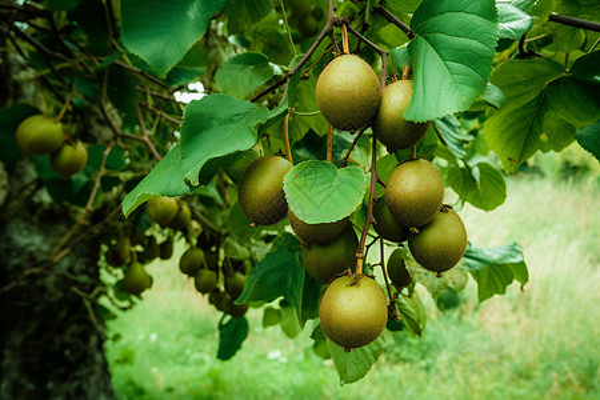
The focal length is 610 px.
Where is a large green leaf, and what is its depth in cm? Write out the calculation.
Pixel: (216, 131)
Edge pixels: (182, 158), (254, 104)
Span in the image = sqrt((254 - 182)**2 + (158 - 104)**2) = 90 px
True span ~ 6.6 cm
Depth = focal length * true span / span in the image = 610 * 6.6 / 90 = 44.7 cm
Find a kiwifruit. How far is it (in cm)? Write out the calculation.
Pixel: (348, 92)
Edge pixels: (346, 55), (351, 130)
Span in the image = sqrt((351 - 346)**2 + (130 - 55)**2) = 75 px
True span ~ 5.4 cm
Depth = focal length * true span / span in the image = 610 * 5.4 / 75 = 43.9 cm
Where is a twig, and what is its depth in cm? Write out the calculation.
Pixel: (395, 22)
Edge pixels: (378, 7), (414, 36)
Span in the image = sqrt((414 - 378)**2 + (36 - 7)**2) = 46 px
True span ~ 3.8 cm
Depth = focal length * true span / span in the image = 610 * 3.8 / 46 = 50.4 cm
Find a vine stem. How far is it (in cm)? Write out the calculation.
Pixel: (368, 210)
Edge pixels: (359, 275), (376, 139)
Span in the image = sqrt((376 - 359)**2 + (275 - 139)**2) = 137 px
True span ~ 9.8 cm
Depth = focal length * true span / span in the image = 610 * 9.8 / 137 = 43.6 cm
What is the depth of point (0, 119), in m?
0.976
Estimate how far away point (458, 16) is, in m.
0.440
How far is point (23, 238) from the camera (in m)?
1.354
